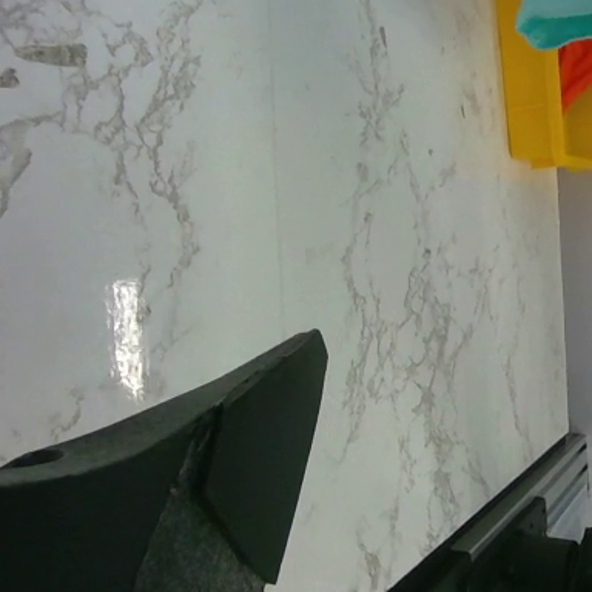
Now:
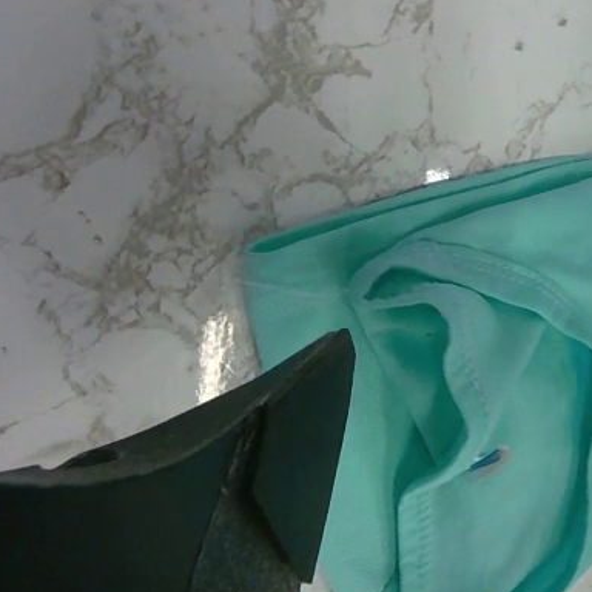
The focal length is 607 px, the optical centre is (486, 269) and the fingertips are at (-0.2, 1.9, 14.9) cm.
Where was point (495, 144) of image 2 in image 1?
[146, 27]
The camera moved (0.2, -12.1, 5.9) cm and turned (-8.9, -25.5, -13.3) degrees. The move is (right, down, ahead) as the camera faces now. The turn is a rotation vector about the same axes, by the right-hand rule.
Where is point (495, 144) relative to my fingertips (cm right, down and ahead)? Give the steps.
Match in image 1: (146, 27)
Lens distortion: small
Corrected for the turn = (146, 27) rotated by (8.9, 25.5, 13.3) degrees = (501, -95)
Shift in y = -95 - 144 = -239 px
Pixels from centre = -95 - 269 = -364 px
Depth = (focal length · move down - pixels from centre · move ahead) / shift = (607 · (-12.1) - (-364) · 5.9) / (-239) = (-7344.7 - (-2147.6)) / (-239) = -5197.1 / (-239) = 21.7 cm
Right of the camera = (x - centre x) · depth / focal length = (495 - 486) · 21.7 / 607 = 0.3 cm
Down from the camera = (y - centre y) · depth / focal length = (144 - 269) · 21.7 / 607 = -4.5 cm
From the fingertips = (right, down, depth) - fingertips = (0.3, -4.5, 21.7) - (-0.2, 1.9, 14.9) = (0.5, -6.4, 6.8) cm
Would the fingertips close on that exact spot? no
